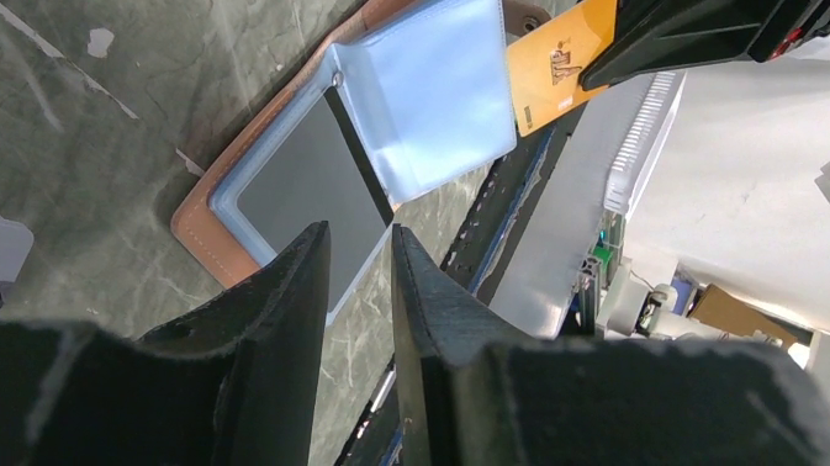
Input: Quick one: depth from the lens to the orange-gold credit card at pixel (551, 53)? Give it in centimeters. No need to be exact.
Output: 23
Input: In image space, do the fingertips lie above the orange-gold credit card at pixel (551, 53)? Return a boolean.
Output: False
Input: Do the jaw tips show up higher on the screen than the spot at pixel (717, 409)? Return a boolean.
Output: True
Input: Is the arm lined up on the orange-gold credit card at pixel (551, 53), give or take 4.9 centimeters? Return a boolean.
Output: False
